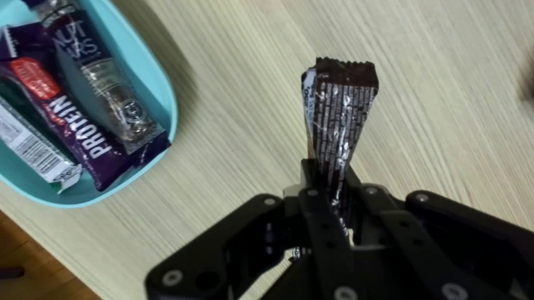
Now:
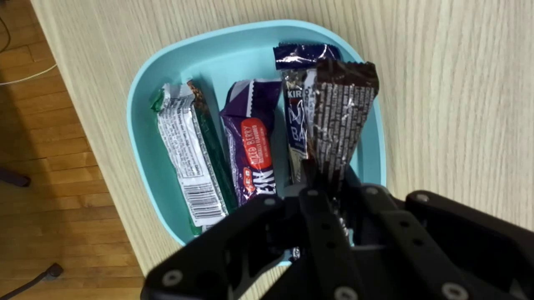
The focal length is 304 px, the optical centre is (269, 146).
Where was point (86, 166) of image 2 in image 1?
hidden
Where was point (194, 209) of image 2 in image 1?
[37, 166]
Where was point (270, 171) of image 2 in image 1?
[63, 97]
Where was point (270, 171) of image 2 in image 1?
[63, 96]
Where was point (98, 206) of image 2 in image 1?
hidden
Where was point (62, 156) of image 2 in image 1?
hidden
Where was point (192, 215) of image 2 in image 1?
[39, 173]
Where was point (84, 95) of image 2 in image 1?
out of view
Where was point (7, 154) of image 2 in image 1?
out of view
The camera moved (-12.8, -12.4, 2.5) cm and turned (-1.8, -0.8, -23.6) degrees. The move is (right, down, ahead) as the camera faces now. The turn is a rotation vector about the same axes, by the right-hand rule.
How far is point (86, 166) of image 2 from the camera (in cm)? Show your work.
Match in image 1: hidden, so can't triangulate
Estimated depth ≈ 120.6 cm
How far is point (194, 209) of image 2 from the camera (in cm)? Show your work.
Match in image 1: (37, 166)
Lens distortion: small
With the camera's turn undone = (37, 166) rotated by (1.8, 0.8, 23.6) degrees = (56, 64)
Disparity in y = 64 − 209 = -145 px
Pixels from centre = 64 − 146 = -82 px
Depth = (focal length × move down − pixels from centre × move ahead) ÷ disparity = (304 × (-12.4) − (-82) × 2.5) ÷ (-145) = (-3769.6 − (-205)) ÷ (-145) = -3564.6 ÷ (-145) = 24.6 cm
